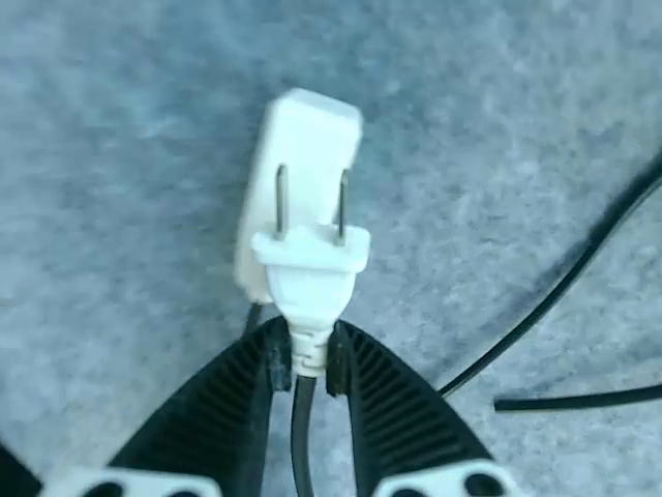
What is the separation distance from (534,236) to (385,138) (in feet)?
0.181

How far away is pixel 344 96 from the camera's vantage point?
0.424 feet

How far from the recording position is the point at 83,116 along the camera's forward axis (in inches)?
5.15

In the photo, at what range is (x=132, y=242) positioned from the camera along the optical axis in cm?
14.3

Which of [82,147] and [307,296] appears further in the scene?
[82,147]

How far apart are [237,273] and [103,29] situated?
75 mm

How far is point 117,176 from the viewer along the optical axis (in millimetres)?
136

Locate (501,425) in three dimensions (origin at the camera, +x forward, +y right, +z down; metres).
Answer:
(0.168, 0.057, 0.063)

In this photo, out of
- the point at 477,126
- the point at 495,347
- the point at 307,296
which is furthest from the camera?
the point at 495,347

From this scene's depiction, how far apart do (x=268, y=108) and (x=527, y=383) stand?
0.124 meters

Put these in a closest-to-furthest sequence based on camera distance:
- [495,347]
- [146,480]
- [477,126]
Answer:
[146,480] < [477,126] < [495,347]

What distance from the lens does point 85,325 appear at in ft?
0.501

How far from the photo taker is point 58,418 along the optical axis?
165mm

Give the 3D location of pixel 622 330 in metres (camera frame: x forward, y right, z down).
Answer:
(0.155, 0.093, 0.027)

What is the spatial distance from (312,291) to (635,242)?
10.4 cm

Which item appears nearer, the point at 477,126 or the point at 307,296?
the point at 307,296

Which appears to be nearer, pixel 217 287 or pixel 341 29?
pixel 341 29

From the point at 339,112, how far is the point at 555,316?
96mm

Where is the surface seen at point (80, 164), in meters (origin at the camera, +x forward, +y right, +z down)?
(0.135, -0.075, -0.024)

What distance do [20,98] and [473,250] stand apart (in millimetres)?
137

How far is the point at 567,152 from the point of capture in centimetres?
13.5

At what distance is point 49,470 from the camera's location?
17.4 cm

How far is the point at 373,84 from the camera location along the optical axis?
12.8 centimetres
